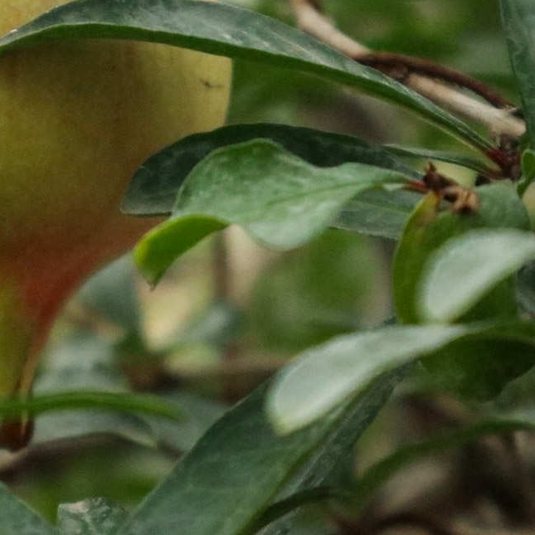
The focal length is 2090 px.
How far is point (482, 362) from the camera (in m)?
0.26
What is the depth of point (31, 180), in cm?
27.0
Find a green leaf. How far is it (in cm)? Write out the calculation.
Pixel: (221, 41)
Edges: (8, 34), (486, 142)
Size in the image = sqrt((486 - 8)^2 + (142 - 34)^2) = 490 px
True size ≈ 6.2 cm
Distance = focal length * true size / size in the image = 2090 * 6.2 / 490 = 26.4 cm
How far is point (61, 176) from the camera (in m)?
0.27
